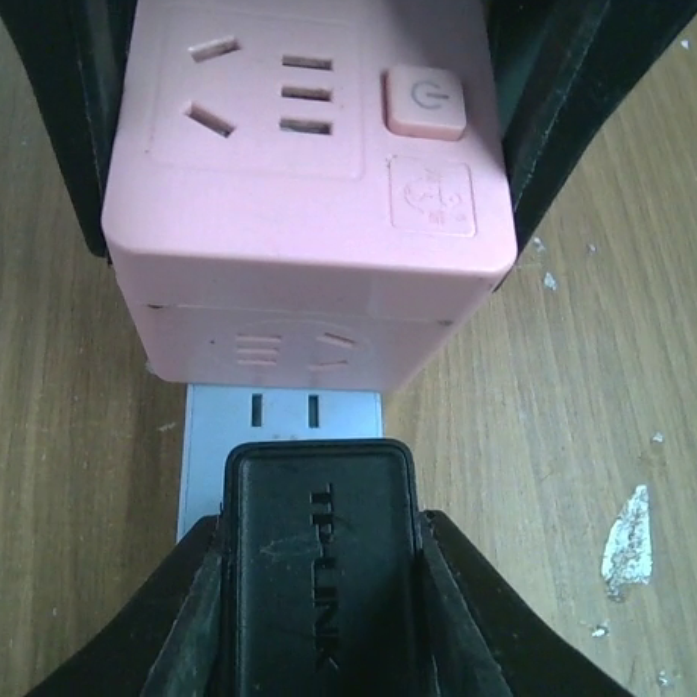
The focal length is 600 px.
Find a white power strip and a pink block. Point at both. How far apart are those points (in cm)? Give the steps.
White power strip: pixel (228, 416), depth: about 12.8 cm
Pink block: pixel (310, 225), depth: about 8.2 cm
Offset in the image plane: about 3.7 cm
Depth offset = 12.8 - 8.2 = 4.6 cm
Total distance = sqrt(offset in the image plane^2 + depth offset^2) = sqrt(3.7^2 + 4.6^2) = 5.9 cm
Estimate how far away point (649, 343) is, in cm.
18.0
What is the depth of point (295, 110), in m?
0.089
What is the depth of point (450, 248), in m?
0.084
